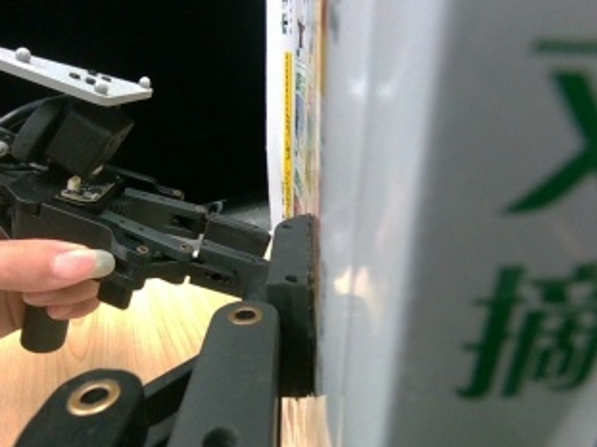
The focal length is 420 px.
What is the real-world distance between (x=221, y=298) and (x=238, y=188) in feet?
3.700

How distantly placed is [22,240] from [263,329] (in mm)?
162

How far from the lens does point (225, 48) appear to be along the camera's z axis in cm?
118.3

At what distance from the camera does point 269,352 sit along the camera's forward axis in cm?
7.3

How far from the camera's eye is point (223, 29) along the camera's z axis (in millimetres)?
1152

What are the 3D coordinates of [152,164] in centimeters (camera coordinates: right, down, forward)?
(-44.0, -18.1, 127.5)

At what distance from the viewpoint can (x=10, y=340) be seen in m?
0.328

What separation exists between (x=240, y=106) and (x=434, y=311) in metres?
1.321

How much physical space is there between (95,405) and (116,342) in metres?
0.287

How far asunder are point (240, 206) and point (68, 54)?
2.395 feet

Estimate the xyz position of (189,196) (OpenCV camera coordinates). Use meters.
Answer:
(-0.359, -0.089, 1.388)

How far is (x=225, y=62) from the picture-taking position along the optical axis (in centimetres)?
120.3

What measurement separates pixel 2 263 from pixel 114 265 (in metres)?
0.044

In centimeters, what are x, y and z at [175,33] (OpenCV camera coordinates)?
(-32.2, -50.1, 110.2)

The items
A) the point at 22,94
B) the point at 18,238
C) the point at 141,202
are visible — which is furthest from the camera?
the point at 22,94

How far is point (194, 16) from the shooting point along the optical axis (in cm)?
110.0

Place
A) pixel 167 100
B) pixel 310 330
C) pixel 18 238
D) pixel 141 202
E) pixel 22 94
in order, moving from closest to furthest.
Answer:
pixel 310 330 < pixel 18 238 < pixel 141 202 < pixel 22 94 < pixel 167 100

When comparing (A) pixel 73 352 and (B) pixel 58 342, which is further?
(A) pixel 73 352

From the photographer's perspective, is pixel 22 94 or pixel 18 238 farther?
pixel 22 94

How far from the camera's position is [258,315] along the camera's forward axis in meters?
0.084

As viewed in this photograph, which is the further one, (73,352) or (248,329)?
(73,352)

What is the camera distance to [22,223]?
0.195 meters

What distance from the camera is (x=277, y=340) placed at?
0.254 feet
